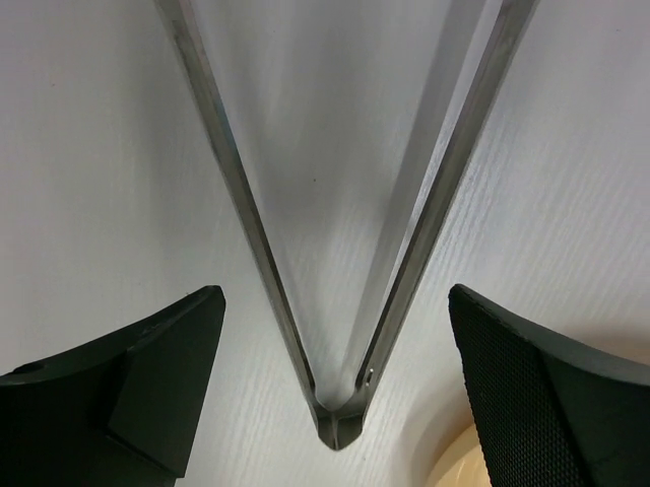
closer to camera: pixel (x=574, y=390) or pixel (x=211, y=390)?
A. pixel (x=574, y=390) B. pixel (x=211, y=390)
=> A
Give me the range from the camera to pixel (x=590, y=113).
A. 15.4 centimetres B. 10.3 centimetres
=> A
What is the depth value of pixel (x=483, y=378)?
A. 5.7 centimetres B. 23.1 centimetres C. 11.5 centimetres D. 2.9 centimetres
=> C
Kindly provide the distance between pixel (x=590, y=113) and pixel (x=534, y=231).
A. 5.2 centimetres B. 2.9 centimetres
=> A
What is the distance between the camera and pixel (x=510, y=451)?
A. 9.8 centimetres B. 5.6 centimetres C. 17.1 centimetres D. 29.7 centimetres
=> A
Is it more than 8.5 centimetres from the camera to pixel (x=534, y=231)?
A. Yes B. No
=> A
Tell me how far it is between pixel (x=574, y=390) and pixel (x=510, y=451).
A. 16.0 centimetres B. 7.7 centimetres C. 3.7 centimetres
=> C
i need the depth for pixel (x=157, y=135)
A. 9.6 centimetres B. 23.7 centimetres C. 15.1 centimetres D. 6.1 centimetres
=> C
